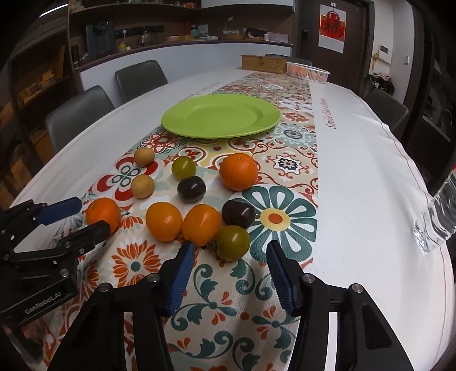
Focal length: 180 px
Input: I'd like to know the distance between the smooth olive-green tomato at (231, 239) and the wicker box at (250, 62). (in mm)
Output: Roughly 1064 millimetres.
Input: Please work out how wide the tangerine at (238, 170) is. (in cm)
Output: Something like 3.8 centimetres.
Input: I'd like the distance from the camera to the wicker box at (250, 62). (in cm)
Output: 80.2 centimetres or so.
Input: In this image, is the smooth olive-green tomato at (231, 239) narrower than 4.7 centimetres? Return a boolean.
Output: true
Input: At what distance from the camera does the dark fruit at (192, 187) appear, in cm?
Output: Depth: 16.5 centimetres.
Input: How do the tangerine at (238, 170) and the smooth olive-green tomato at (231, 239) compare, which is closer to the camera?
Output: Going with the smooth olive-green tomato.
